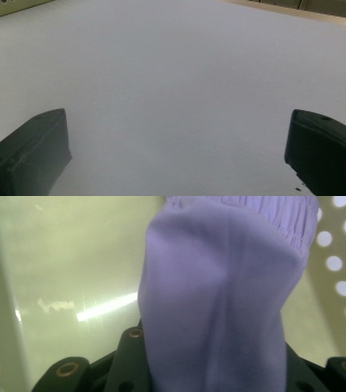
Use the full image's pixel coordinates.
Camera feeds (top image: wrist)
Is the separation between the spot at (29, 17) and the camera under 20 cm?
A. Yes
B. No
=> B
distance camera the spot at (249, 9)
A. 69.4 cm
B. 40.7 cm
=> B
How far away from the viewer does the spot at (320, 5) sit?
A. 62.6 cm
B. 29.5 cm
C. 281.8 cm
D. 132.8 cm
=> D
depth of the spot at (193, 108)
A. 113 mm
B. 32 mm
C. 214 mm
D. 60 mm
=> C
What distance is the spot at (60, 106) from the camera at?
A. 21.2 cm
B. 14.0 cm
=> A
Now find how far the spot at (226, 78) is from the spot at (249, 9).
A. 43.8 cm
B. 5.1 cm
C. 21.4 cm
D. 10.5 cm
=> C
